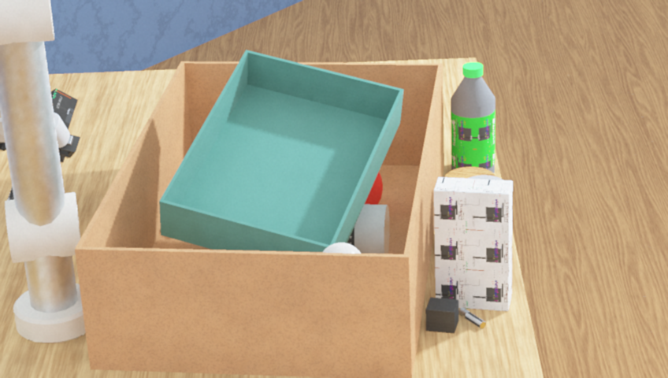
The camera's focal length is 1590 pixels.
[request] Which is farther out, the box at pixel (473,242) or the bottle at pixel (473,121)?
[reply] the bottle
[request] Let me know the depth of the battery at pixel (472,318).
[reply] 2.02m
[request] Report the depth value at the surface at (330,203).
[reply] 2.11m
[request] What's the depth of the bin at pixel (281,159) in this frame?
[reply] 2.17m
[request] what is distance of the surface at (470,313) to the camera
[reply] 2.03m
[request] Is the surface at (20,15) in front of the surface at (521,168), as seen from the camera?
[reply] yep
